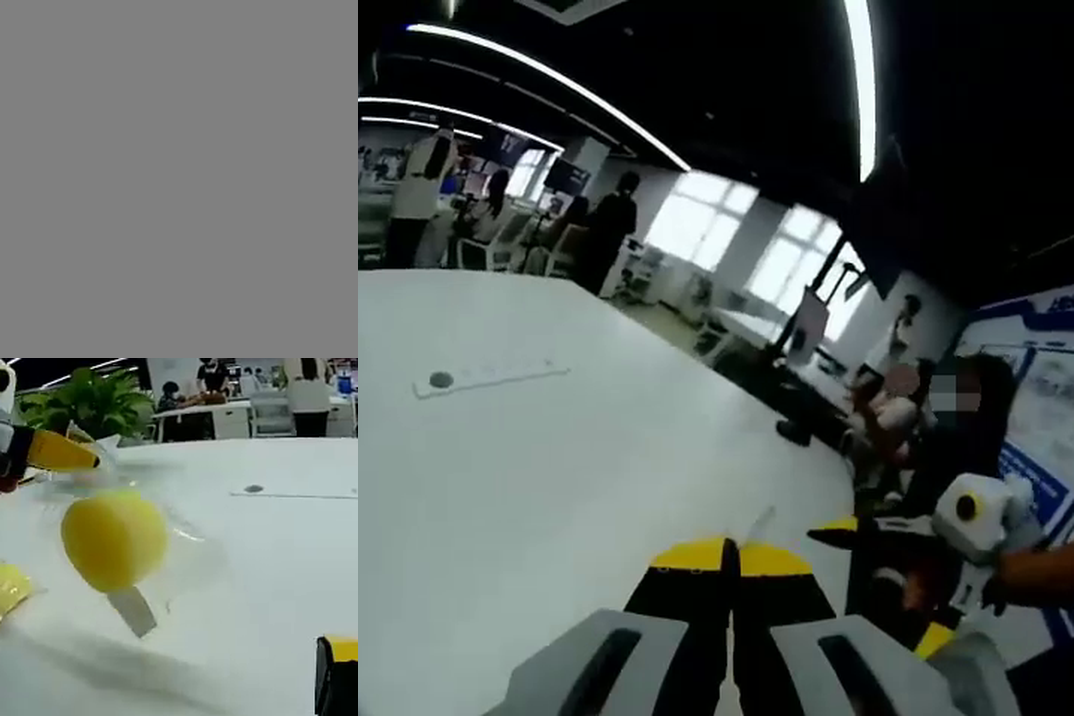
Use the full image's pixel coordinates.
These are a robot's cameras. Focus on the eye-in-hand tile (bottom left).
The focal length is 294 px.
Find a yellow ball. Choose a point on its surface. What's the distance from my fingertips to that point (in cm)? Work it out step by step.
Where the fingertips would meet: at (167, 633), depth ≈ 12.8 cm
Yellow ball: at (111, 539), depth ≈ 19.2 cm
Ahead = object depth − fingertip depth = 19.2 − 12.8 = 6.4 cm
Right of the fingertips ≈ -3.2 cm
Down from the fingertips ≈ -3.8 cm
Straight-line distance = √(ahead² + right² + down²) = √(6.4² + (-3.2)² + (-3.8)²) = 8.1 cm
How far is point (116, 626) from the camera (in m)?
0.295
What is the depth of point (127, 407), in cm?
76.2
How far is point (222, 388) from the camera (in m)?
3.913
